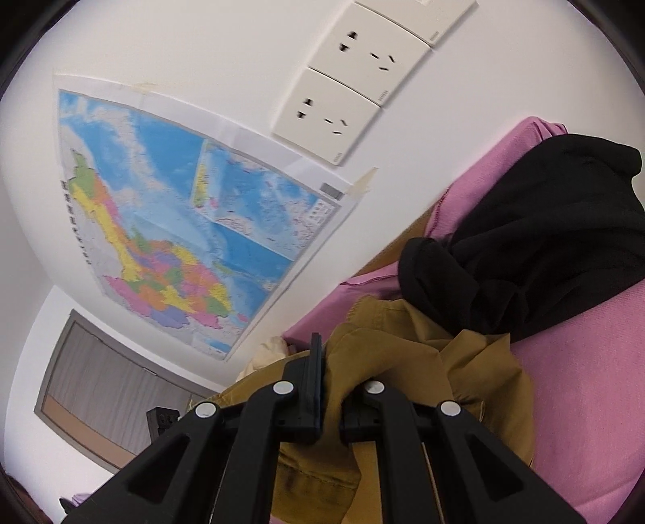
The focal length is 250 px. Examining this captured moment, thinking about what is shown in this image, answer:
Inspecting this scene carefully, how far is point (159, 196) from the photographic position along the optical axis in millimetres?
336

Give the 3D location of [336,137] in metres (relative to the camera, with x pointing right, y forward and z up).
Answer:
(0.015, 0.237, 0.154)

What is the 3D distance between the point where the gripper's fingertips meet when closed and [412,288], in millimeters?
138

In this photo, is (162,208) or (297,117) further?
(162,208)

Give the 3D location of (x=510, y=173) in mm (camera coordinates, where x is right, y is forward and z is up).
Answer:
(195, 186, 110)

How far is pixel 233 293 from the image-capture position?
506mm

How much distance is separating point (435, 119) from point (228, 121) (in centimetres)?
23.5

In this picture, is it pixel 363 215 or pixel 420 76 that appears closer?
pixel 420 76

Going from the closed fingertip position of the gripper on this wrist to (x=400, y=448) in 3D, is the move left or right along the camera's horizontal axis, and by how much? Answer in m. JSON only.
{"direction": "right", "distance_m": 0.019}

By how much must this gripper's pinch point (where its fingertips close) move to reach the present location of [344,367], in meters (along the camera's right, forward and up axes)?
(0.007, -0.041, 0.004)

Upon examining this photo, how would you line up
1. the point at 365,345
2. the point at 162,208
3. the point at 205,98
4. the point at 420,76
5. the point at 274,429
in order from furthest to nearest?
the point at 162,208 → the point at 205,98 → the point at 420,76 → the point at 365,345 → the point at 274,429

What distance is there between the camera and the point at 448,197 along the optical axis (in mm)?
244

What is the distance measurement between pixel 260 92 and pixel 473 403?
35.9 cm

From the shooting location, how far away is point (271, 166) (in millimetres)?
280

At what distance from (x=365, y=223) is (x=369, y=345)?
0.789ft

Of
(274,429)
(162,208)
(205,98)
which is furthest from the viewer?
(162,208)

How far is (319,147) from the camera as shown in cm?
25.1

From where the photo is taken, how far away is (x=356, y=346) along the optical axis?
0.10m

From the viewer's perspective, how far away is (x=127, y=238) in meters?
0.43

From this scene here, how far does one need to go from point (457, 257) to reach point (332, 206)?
0.556 feet

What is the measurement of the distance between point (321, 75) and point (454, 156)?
0.17m

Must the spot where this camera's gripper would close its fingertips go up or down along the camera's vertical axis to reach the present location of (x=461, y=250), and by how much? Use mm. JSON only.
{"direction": "up", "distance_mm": 62}

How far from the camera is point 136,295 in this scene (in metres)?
0.66

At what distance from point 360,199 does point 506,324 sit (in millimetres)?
214

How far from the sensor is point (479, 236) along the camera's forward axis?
0.588 feet

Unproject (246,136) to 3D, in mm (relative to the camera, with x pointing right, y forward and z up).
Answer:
(-91, 253, 172)

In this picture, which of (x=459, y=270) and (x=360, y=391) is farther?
(x=459, y=270)
